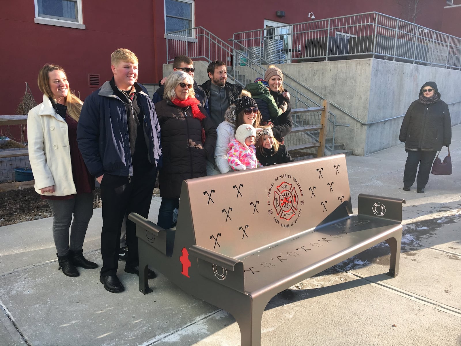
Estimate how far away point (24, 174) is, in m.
6.07
